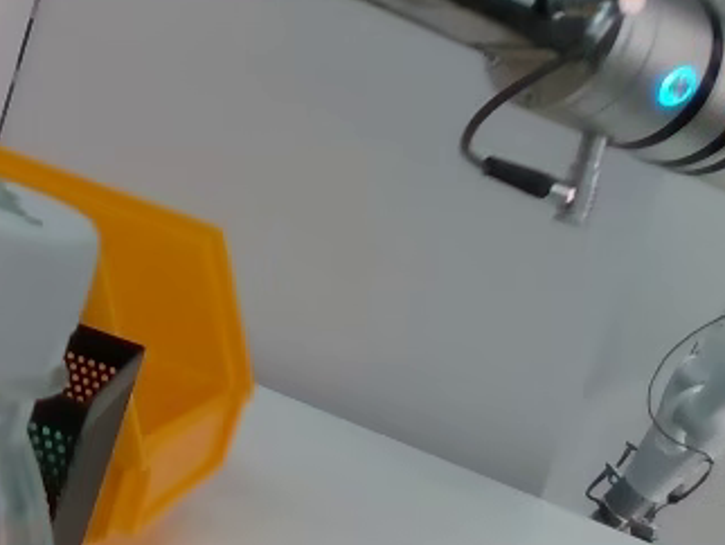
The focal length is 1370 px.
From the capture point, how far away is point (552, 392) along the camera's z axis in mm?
838

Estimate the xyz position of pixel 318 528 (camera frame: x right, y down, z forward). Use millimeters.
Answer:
(-20, 115, 618)

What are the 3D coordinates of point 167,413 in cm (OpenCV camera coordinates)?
(-7.9, 5.8, 55.3)

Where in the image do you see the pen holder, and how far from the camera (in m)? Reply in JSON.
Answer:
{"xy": [95, 413], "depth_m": 0.332}

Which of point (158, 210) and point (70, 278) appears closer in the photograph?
point (70, 278)

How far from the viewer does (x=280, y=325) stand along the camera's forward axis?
0.86m

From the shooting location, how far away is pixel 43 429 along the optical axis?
0.32 m

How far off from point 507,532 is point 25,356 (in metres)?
0.59

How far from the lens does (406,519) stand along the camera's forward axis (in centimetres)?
67.6

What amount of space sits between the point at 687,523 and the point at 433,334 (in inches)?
68.71

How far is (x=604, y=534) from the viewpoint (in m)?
0.77

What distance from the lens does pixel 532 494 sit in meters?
0.85

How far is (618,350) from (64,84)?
1.78 m

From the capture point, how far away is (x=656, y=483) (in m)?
1.92

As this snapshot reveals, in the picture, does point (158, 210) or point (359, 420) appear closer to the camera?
point (158, 210)

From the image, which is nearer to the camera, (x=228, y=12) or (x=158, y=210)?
(x=158, y=210)

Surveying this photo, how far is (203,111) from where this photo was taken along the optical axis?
84.8cm

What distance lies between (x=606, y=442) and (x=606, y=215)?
174.0 centimetres
